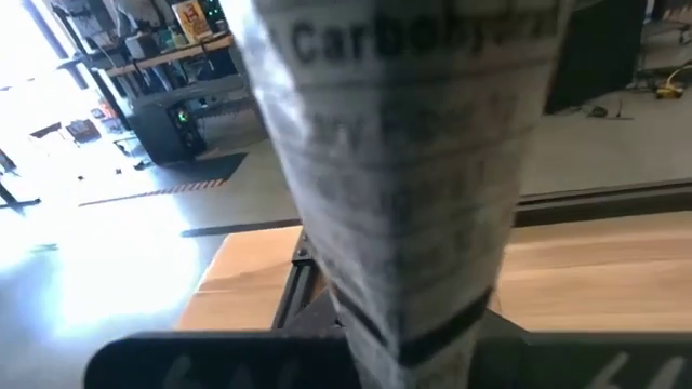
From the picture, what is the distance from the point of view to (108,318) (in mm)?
1617

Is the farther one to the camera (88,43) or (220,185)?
(88,43)

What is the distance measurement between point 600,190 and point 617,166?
5.409 feet

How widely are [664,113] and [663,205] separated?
215.7 centimetres

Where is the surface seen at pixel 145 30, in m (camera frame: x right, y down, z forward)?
(-1.771, -1.451, 3.016)

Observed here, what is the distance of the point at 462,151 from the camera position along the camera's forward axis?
4.2 cm

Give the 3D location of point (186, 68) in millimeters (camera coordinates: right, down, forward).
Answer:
(-1566, -1243, 3354)

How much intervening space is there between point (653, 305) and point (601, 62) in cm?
237.4

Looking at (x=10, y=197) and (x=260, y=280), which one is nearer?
(x=260, y=280)

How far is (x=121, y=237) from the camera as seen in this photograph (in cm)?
221.1

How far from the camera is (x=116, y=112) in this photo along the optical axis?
3299mm

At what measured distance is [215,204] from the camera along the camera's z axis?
225.0cm

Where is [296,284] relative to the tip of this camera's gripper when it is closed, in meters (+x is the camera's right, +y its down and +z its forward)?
(-0.058, 0.062, 0.214)

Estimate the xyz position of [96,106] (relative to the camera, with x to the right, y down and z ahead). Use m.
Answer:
(-2.398, -0.866, 3.295)

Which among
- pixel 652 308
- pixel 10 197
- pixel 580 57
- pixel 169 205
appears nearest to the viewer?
pixel 652 308

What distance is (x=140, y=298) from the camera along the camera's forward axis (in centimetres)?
167.7

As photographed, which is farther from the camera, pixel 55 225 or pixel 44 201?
pixel 44 201

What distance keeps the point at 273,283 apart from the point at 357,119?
1.052 feet

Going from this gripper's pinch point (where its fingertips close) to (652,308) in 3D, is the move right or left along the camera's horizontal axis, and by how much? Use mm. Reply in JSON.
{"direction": "right", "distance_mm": 197}

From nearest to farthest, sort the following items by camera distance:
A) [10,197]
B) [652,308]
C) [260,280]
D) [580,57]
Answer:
[652,308]
[260,280]
[580,57]
[10,197]

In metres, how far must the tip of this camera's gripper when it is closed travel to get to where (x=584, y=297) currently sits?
0.225

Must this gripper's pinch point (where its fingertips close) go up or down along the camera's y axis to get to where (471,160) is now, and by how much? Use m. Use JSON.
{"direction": "up", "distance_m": 0.024}

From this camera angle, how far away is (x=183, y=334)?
0.036 metres

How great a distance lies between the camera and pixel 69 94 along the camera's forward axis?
10.306ft

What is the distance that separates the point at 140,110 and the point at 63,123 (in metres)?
0.876

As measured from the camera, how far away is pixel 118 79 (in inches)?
126.30

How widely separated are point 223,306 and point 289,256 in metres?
0.078
